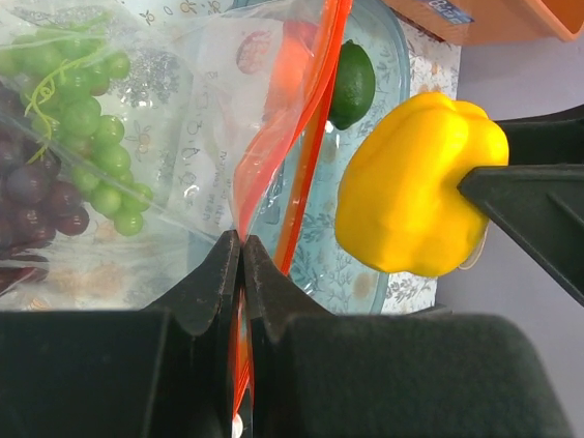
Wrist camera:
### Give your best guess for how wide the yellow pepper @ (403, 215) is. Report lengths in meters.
0.058 m.

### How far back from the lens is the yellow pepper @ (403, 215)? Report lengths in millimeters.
187 mm.

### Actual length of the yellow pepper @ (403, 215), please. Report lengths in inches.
3.5 in.

